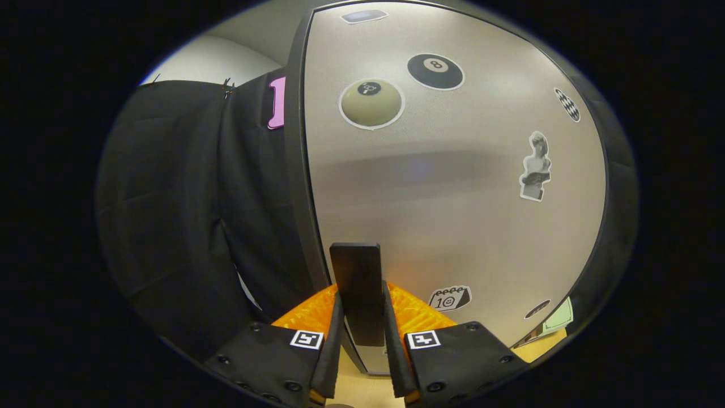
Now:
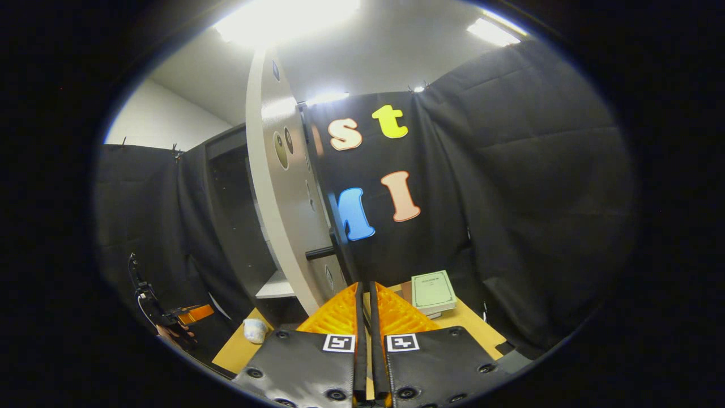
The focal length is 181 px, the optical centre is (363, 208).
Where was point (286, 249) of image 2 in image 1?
moved
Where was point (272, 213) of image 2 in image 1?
moved
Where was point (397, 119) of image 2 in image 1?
hidden
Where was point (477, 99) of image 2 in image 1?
out of view
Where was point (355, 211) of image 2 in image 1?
hidden
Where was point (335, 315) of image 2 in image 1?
on the gripper
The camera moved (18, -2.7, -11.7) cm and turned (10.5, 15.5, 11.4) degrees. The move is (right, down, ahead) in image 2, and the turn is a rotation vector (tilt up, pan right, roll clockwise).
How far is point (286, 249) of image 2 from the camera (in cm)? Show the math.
In image 1: it moved, so can't triangulate
Estimated depth ≈ 10.0 cm
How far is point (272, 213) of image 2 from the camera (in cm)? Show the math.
In image 1: it moved, so can't triangulate
Estimated depth ≈ 9.5 cm
